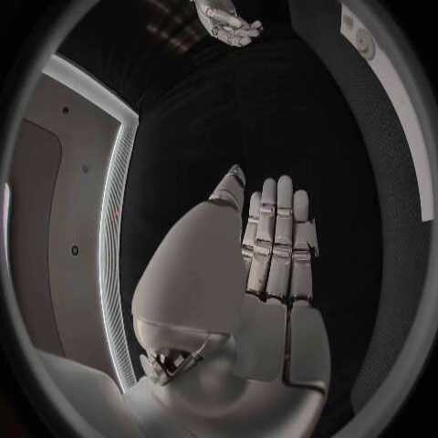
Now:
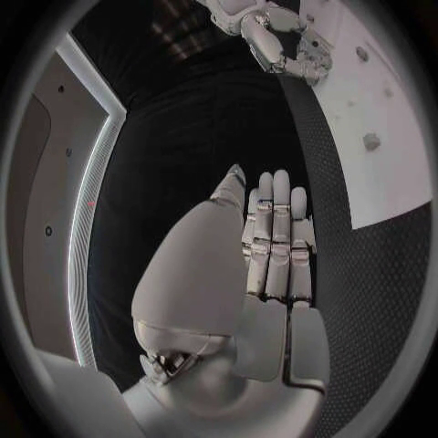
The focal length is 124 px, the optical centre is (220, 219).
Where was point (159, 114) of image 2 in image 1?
[173, 110]
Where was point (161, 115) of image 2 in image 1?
[176, 110]
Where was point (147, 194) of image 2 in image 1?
[174, 194]
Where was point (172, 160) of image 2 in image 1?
[196, 152]
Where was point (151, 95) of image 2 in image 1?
[160, 94]
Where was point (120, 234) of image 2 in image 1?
[150, 240]
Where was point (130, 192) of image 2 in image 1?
[155, 195]
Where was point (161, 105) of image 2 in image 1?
[174, 100]
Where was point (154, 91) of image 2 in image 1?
[163, 89]
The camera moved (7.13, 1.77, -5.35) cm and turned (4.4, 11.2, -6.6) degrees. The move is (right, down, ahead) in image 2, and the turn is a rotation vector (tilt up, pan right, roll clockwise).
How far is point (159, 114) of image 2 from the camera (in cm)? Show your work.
Match in image 1: (173, 110)
Lens distortion: too large to triangulate
Depth by eye ~ 97.2 cm
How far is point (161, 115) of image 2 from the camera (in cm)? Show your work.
Match in image 1: (176, 110)
Lens distortion: too large to triangulate
Depth by eye ~ 95.8 cm
